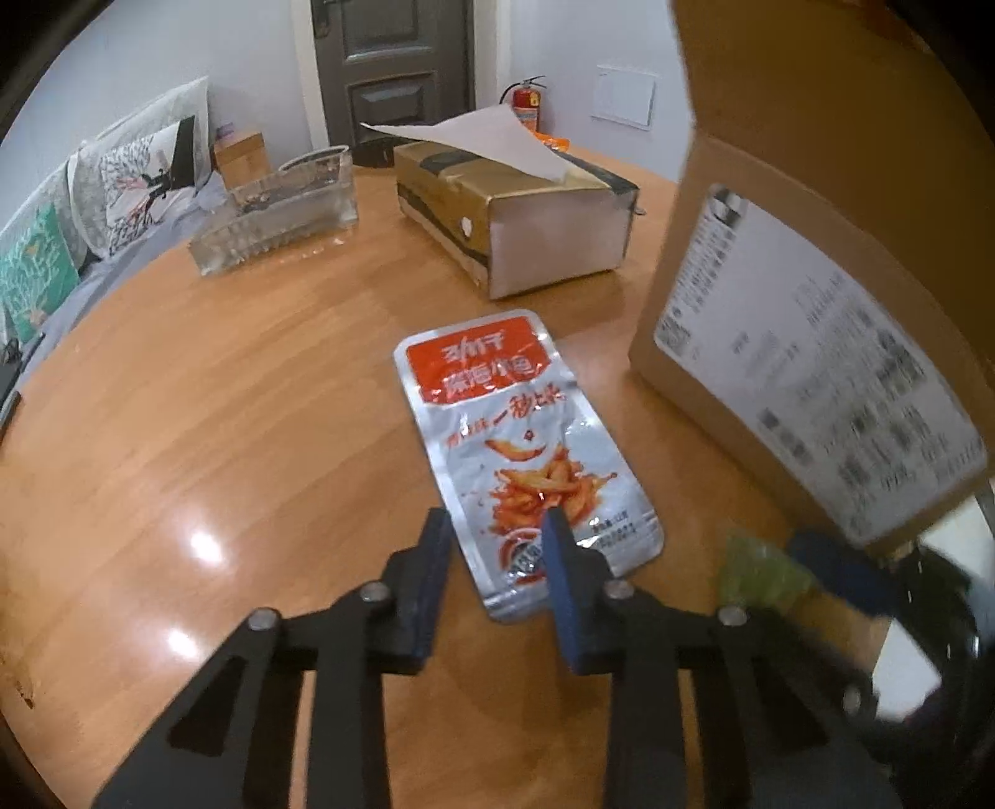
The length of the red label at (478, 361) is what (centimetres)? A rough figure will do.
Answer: 6 centimetres end to end.
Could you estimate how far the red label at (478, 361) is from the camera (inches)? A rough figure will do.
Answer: I'd estimate 6 inches.
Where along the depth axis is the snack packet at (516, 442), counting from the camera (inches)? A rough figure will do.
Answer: Its depth is about 5 inches.
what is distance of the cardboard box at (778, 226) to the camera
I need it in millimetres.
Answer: Around 75 millimetres.
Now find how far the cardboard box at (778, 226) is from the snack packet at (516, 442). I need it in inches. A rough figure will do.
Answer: ~5 inches
